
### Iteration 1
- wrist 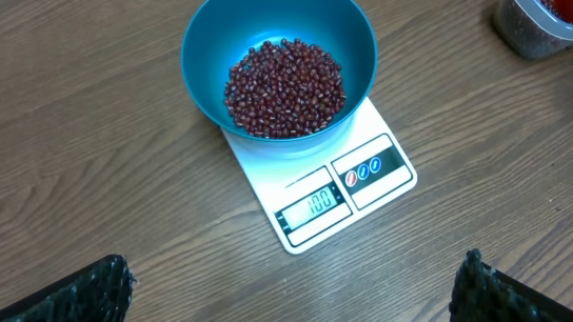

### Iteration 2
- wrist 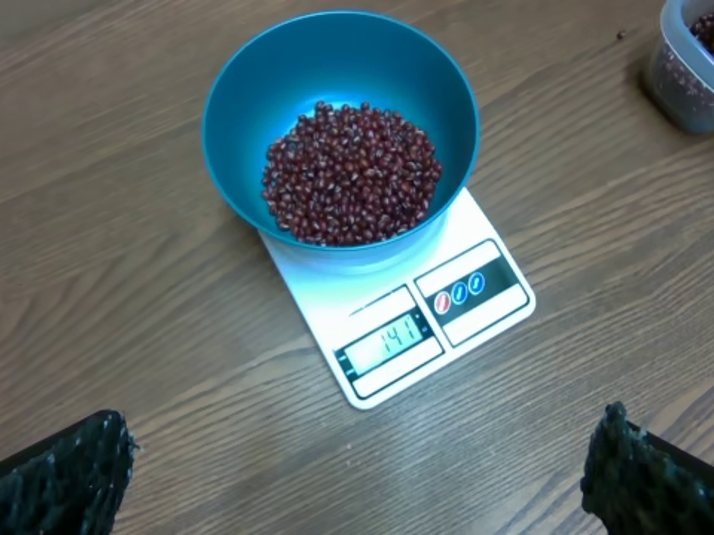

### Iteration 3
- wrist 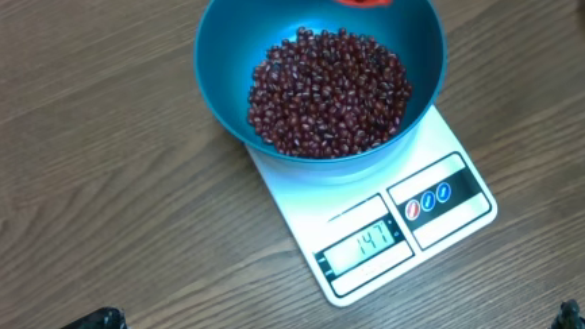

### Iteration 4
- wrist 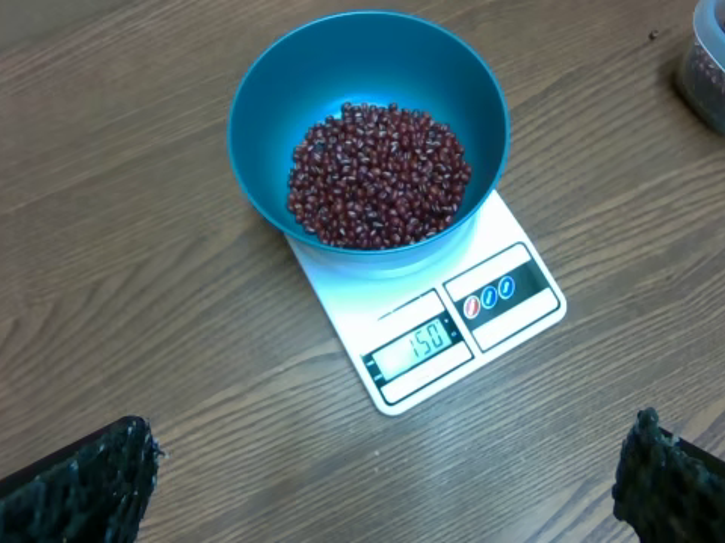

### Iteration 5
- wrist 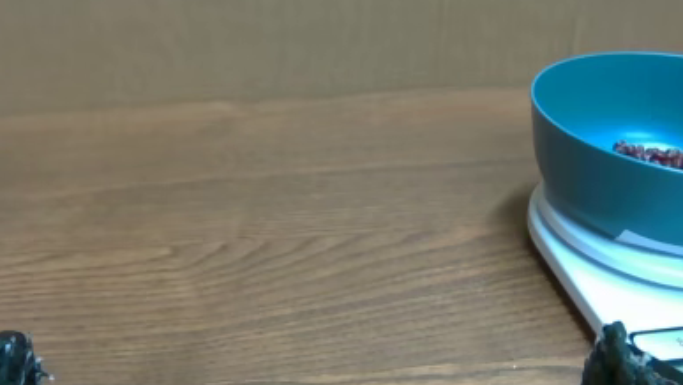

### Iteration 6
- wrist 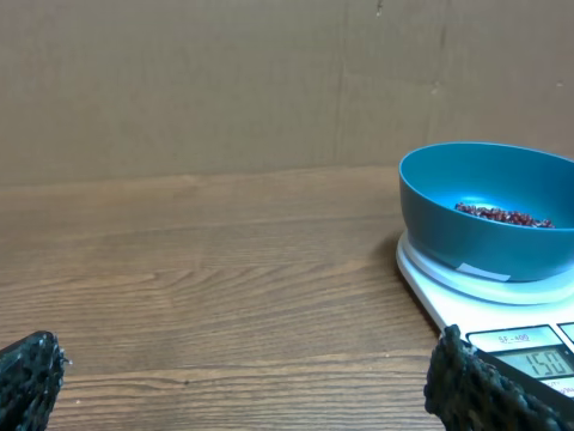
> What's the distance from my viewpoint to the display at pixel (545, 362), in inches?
11.2 inches.
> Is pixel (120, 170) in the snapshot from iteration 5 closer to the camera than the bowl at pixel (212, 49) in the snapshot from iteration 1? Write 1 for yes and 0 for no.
0
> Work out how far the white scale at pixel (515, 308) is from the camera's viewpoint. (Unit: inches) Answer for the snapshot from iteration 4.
13.3 inches.
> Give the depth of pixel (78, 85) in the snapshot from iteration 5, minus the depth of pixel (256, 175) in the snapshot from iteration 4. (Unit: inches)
10.7 inches.
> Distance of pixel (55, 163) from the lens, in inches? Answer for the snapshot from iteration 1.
14.7 inches.
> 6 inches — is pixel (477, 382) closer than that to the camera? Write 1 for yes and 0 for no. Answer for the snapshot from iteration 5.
0
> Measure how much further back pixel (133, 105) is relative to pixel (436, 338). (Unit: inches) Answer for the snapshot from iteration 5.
10.8 inches.
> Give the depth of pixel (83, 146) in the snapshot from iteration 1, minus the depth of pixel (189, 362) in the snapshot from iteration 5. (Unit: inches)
2.7 inches.
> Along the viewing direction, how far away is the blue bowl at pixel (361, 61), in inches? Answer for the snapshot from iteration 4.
13.6 inches.
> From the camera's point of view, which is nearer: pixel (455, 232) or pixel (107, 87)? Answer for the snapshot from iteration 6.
Pixel (455, 232).
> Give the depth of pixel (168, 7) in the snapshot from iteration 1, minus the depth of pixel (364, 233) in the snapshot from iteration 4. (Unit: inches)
4.3 inches.
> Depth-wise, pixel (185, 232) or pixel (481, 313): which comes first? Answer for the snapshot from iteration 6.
Pixel (481, 313).
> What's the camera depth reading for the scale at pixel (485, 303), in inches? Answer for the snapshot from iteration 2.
13.5 inches.
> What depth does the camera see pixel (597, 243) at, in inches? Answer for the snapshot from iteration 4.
14.4 inches.
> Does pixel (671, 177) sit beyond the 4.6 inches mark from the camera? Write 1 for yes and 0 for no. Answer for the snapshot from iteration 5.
1
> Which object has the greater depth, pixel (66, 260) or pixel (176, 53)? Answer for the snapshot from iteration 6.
Pixel (176, 53).
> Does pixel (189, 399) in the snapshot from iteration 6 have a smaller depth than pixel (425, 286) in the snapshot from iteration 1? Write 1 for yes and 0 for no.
1
